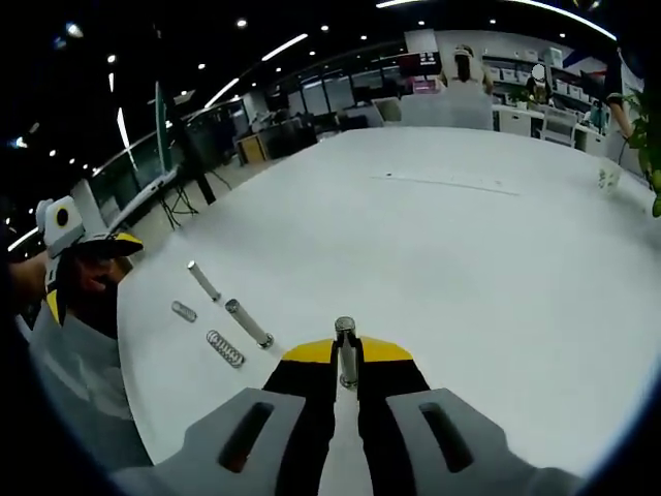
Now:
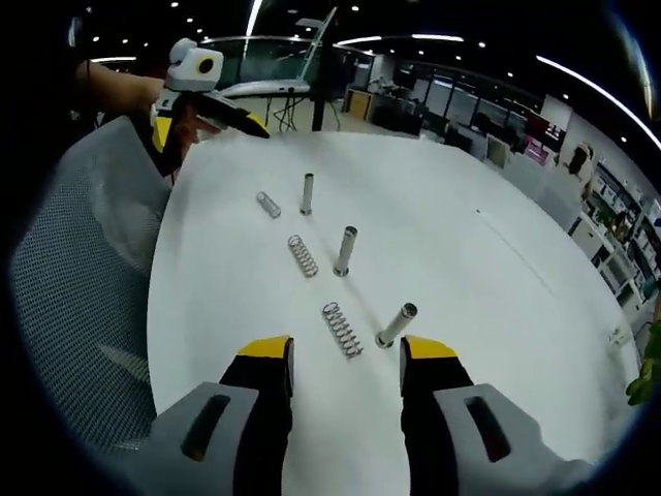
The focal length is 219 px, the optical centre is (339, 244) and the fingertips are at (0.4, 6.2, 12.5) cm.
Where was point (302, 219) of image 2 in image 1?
[215, 308]
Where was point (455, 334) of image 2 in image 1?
[424, 306]
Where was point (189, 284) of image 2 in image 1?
[161, 421]
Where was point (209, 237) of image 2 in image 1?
[154, 371]
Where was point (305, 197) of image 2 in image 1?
[205, 286]
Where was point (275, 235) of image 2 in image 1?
[199, 339]
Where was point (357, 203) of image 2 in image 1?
[268, 253]
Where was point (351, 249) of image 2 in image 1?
[251, 319]
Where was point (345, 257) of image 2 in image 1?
[253, 330]
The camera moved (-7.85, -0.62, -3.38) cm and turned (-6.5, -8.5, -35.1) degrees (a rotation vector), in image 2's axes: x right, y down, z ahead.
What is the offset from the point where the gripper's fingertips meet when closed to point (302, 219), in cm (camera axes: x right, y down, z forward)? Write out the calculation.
Match in image 1: (215, 308)
Lens distortion: too large to triangulate
Depth ≈ 29.1 cm
Right of the camera = (x − centre x) × depth ÷ focal length = (302 − 339) × 29.1 ÷ 219 = -4.9 cm
Down from the camera = (y − centre y) × depth ÷ focal length = (219 − 244) × 29.1 ÷ 219 = -3.3 cm
From the fingertips = (right, down, depth) − fingertips = (-4.9, -3.3, 29.1) − (0.4, 6.2, 12.5) = (-5.3, -9.5, 16.6) cm
Would closing now pinch that exact spot? no
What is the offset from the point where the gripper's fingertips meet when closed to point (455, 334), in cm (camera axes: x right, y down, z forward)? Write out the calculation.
Match in image 1: (424, 306)
Lens distortion: too large to triangulate
Depth ≈ 19.2 cm
Right of the camera ≈ 12.2 cm
Down from the camera ≈ 9.4 cm
From the fingertips = (right, down, depth) − fingertips = (12.2, 9.4, 19.2) − (0.4, 6.2, 12.5) = (11.8, 3.2, 6.7) cm
Would closing now pinch that exact spot? no
